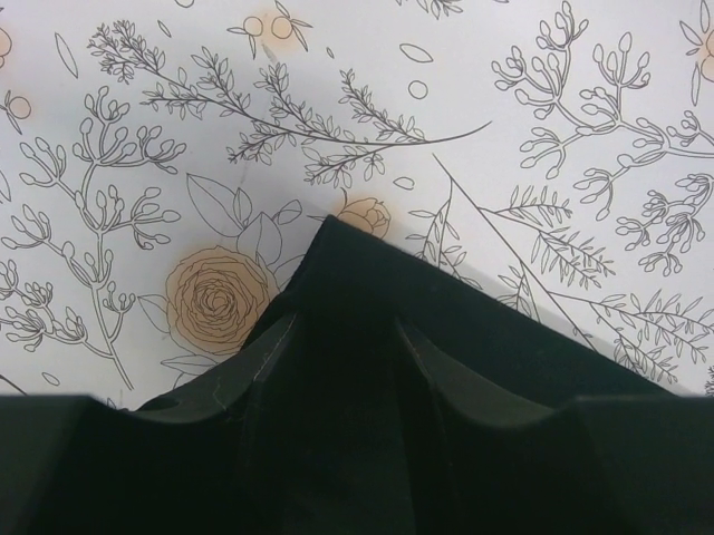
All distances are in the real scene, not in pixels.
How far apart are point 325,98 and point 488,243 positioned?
0.242ft

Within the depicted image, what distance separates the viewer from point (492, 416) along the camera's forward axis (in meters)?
0.065

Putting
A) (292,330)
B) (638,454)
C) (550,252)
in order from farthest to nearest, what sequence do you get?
1. (550,252)
2. (292,330)
3. (638,454)

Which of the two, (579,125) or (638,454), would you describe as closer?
(638,454)

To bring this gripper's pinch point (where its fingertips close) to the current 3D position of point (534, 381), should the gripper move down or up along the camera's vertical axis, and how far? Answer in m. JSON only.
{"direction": "down", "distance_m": 0.022}

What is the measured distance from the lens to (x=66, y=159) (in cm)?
14.3

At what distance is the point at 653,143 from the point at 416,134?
0.269ft

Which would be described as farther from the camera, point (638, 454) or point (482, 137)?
point (482, 137)

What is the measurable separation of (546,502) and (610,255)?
13.9cm

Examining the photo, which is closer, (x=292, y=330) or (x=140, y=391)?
(x=292, y=330)

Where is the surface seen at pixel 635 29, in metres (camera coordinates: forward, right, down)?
(0.142, 0.094, -0.079)

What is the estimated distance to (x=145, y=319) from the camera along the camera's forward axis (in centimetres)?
15.3

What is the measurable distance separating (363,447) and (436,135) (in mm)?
112

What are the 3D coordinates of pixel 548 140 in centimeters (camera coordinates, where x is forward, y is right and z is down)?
(14.7, 6.8, -4.4)

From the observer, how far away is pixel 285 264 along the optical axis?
0.496 feet

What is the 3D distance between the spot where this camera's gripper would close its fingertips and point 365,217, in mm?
37

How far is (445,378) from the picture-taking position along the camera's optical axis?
0.090 metres

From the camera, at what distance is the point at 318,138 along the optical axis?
0.144 metres

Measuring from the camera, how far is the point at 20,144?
142 millimetres

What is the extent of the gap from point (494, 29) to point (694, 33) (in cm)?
6.6

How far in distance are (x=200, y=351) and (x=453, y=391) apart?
0.340 feet

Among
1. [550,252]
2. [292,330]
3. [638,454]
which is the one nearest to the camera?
[638,454]

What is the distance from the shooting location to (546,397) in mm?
158

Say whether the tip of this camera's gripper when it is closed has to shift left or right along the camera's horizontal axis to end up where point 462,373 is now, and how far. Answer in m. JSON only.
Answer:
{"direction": "right", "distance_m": 0.026}

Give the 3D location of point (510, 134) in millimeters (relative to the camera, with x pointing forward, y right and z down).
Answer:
(146, 54, -46)

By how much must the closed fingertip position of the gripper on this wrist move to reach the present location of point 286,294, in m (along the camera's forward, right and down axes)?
(0.002, -0.020, -0.010)

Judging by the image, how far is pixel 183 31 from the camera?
5.41 inches
